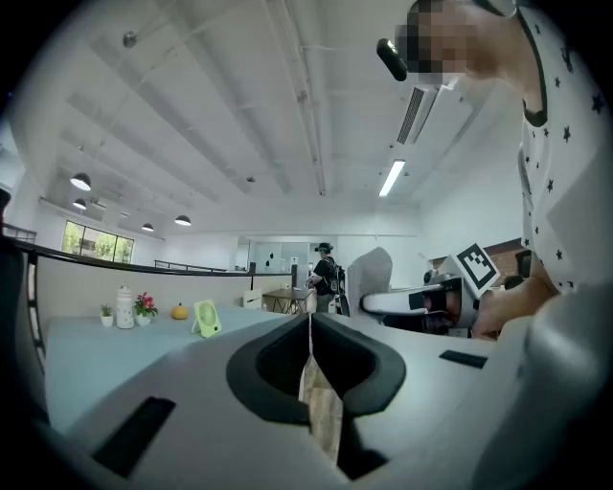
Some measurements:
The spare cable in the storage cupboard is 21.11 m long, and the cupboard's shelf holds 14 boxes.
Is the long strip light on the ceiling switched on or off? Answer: The long strip light is switched on.
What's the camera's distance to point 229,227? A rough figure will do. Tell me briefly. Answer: The depth at point 229,227 is 4.9 metres.
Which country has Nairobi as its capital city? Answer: Nairobi is the capital of Kenya.
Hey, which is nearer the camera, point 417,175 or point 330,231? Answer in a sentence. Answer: Between point 417,175 and point 330,231, the one more in the foreground is point 417,175.
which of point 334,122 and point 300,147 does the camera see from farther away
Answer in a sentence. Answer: In this photo, of point 334,122 and point 300,147, the more distant one is point 300,147.
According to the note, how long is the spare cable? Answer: 21.11 m
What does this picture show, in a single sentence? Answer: A gripper's-eye view of a large white room, with a table holding small plants and other objects, one person close by on the right and another standing further back.
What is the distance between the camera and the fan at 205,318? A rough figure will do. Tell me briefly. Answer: The depth of the fan at 205,318 is 0.5 metres.
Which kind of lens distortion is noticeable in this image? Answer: Wide-angle fisheye distortion
